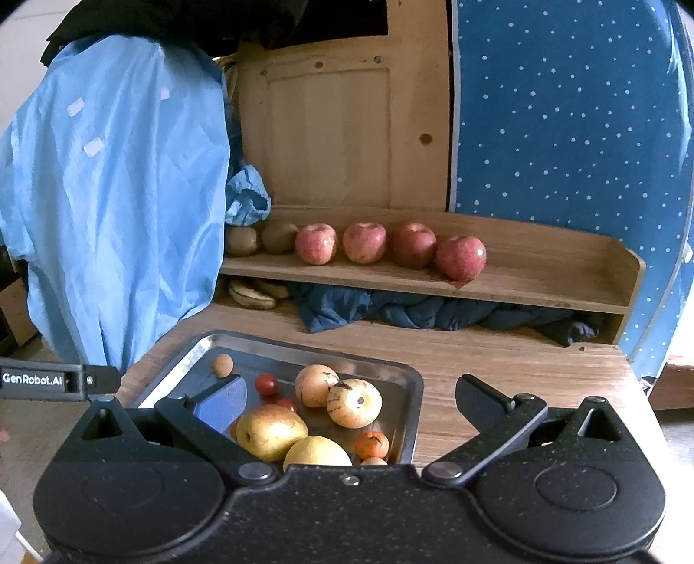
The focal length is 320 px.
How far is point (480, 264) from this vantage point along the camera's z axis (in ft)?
1.37

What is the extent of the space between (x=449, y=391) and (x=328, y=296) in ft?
0.68

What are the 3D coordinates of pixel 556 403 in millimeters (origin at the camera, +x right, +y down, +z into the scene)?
(235, 116, 302)

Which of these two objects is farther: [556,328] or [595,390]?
[556,328]

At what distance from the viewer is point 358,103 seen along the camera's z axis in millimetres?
433

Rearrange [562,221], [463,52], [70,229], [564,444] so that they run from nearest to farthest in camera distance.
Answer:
[564,444], [70,229], [463,52], [562,221]

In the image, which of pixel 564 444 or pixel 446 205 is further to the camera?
pixel 446 205

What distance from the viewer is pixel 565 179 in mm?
396

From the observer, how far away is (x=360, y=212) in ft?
1.66

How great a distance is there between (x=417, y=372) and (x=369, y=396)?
0.09 metres

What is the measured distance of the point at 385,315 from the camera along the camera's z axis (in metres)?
0.46

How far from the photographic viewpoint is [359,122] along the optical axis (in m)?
0.45

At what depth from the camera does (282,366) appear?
379 millimetres

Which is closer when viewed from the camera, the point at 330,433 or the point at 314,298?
the point at 330,433

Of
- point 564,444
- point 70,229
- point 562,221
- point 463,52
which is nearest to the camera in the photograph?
point 564,444

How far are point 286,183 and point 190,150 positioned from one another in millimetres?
175

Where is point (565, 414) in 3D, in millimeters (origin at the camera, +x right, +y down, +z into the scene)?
(65, 34, 77)

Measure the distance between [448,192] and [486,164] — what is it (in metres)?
0.08

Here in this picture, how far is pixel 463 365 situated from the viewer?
376 mm

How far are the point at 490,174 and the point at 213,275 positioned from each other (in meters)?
0.45

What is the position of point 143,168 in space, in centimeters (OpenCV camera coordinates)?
(-26.5, -17.1, 34.1)

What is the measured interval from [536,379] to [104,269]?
0.55 meters

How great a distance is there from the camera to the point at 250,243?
0.50 meters
